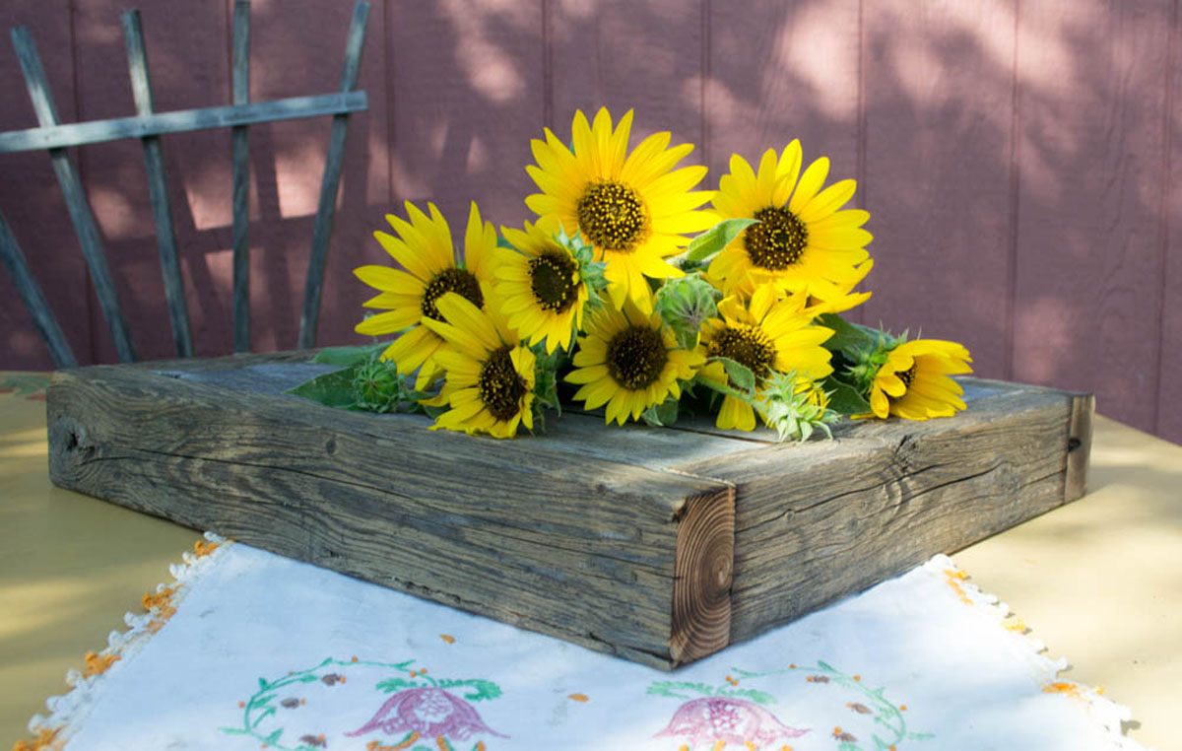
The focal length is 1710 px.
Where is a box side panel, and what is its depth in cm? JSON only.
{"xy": [389, 504], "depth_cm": 90.9}
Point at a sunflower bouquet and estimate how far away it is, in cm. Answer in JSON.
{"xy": [638, 303], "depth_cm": 88.1}
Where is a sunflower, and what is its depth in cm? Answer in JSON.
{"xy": [620, 199], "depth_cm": 90.2}
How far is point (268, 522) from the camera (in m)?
0.981
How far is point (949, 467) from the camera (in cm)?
97.7
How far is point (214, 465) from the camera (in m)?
1.007
